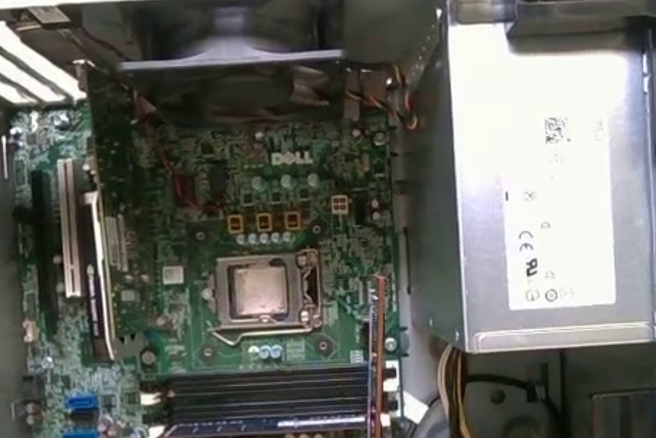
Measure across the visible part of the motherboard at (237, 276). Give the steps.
Actual size ≈ 24.2 cm
Opposite edges: (22, 282), (393, 273)
Size in the image = √((393 − 22)² + (282 − 273)²) = 371 px
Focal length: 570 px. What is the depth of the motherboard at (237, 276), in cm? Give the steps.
Depth = focal length × actual size ÷ size in the image = 570 × 24.2 ÷ 371 = 37.2 cm
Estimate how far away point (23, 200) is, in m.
0.37
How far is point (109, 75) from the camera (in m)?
0.32
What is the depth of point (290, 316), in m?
0.36
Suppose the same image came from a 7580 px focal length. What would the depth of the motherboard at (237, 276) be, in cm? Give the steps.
Depth = focal length × actual size ÷ size in the image = 7580 × 24.2 ÷ 371 = 494.4 cm
